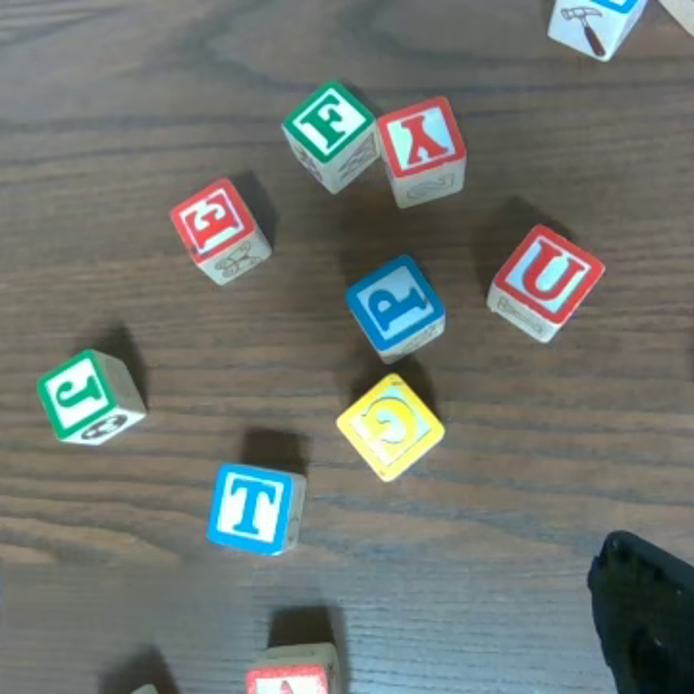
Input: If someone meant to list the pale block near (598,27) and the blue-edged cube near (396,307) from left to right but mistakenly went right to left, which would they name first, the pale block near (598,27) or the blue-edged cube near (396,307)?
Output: the pale block
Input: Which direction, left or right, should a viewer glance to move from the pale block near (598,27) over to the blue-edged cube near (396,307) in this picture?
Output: left
